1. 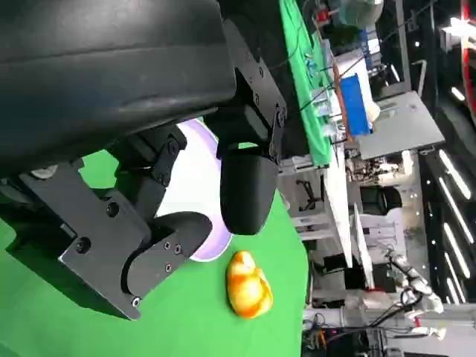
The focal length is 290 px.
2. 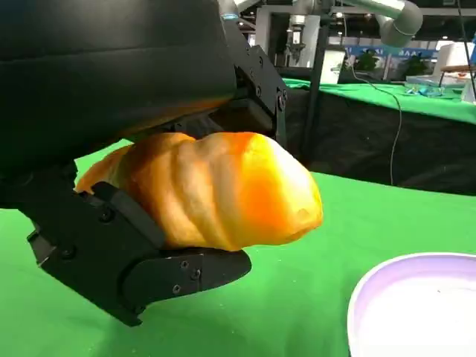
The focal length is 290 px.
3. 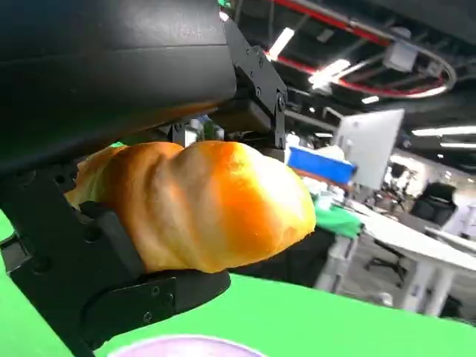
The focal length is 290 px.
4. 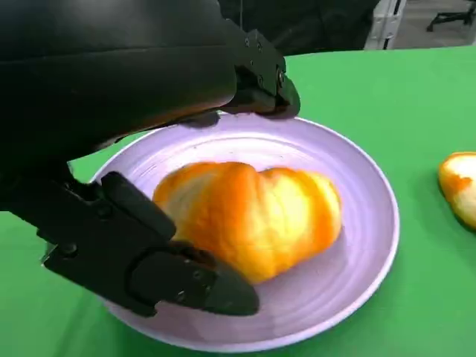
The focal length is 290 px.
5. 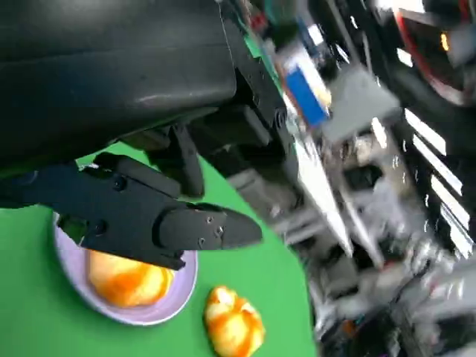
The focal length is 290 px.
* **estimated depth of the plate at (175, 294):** 36.6 centimetres
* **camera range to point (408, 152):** 439.2 centimetres
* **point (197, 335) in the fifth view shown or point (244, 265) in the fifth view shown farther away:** Point (244, 265) in the fifth view shown
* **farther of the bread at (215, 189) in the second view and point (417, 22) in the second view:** Point (417, 22) in the second view
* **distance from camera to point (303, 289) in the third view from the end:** 48.7 centimetres
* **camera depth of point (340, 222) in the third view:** 91.0 centimetres
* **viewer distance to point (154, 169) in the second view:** 9.3 centimetres
